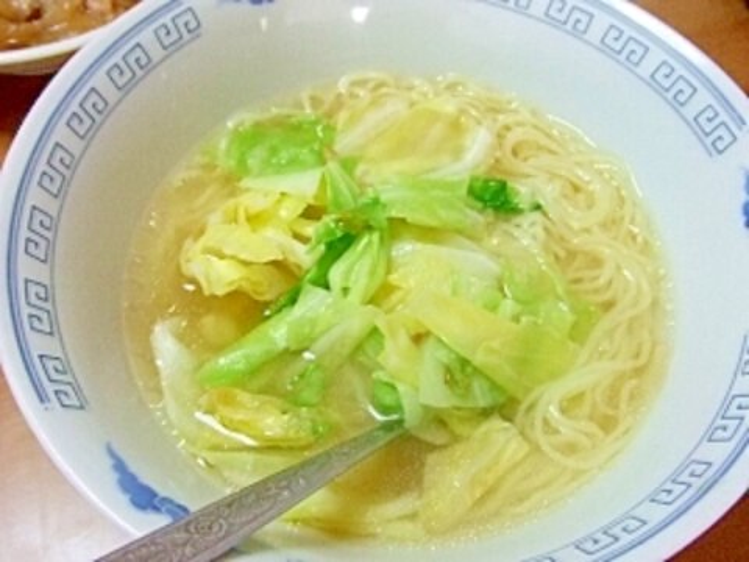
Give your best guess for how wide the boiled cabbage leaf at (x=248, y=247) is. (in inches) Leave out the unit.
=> 1.5
